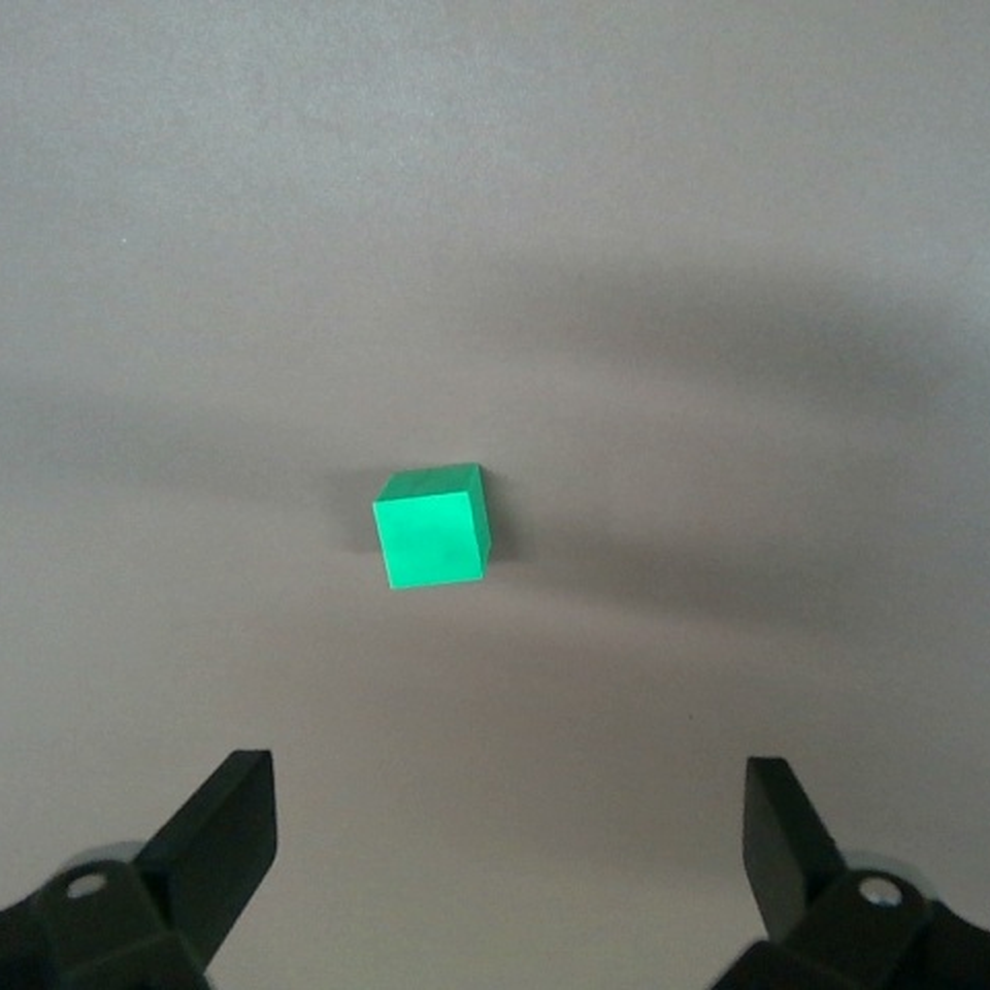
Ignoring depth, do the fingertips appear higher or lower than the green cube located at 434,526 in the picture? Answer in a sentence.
In the picture, the fingertips appear lower than the green cube located at 434,526.

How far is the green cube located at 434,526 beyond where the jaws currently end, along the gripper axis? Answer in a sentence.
To be level with the green cube located at 434,526, the gripper must still advance 4.7 inches.

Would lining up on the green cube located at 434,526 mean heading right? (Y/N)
N

